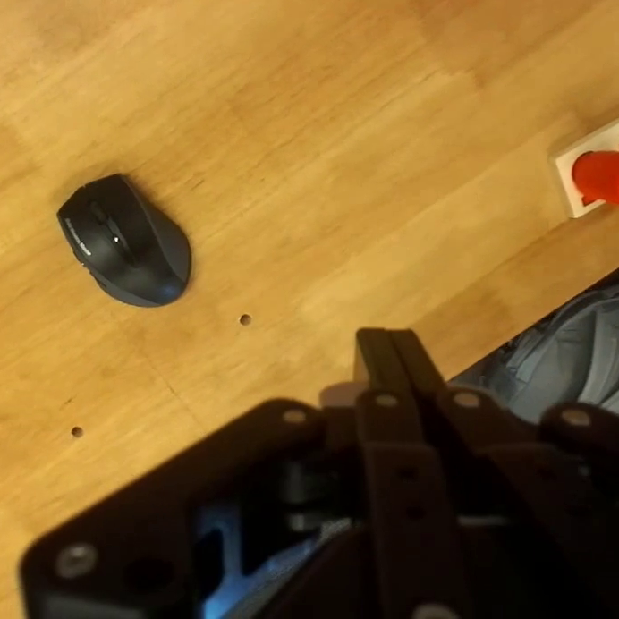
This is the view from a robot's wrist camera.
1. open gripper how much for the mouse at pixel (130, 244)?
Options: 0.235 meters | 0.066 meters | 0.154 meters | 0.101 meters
0.066 meters
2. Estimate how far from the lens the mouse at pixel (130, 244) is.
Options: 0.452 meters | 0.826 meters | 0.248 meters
0.452 meters
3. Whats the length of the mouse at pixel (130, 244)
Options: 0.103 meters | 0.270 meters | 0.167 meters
0.103 meters
